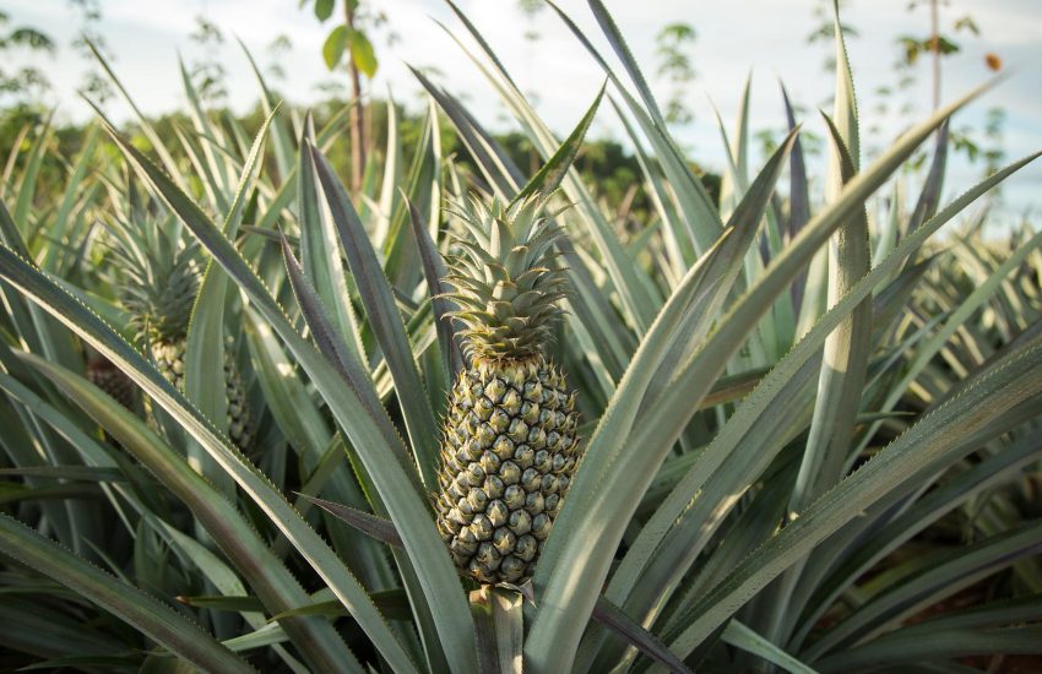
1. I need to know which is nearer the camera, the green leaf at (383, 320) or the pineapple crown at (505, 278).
The pineapple crown
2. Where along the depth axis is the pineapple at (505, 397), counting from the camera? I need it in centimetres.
75.3 cm
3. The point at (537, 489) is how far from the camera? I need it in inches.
30.4 in
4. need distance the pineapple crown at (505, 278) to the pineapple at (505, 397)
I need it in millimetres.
92 mm
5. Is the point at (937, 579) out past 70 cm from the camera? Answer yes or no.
Yes
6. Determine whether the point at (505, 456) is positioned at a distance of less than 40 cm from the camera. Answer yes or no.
No
